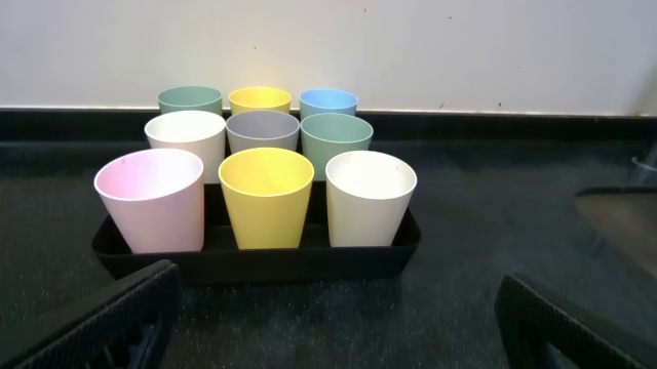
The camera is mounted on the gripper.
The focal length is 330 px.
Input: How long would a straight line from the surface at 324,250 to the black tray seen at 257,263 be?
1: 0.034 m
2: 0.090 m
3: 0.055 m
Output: 3
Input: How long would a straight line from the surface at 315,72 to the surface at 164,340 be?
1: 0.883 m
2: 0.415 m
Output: 2
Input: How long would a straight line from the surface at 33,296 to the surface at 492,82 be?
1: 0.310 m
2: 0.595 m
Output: 2
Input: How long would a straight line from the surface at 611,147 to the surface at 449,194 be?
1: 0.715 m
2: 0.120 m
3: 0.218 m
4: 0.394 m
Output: 4
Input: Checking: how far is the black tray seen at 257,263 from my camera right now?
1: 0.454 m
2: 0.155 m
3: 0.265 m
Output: 3
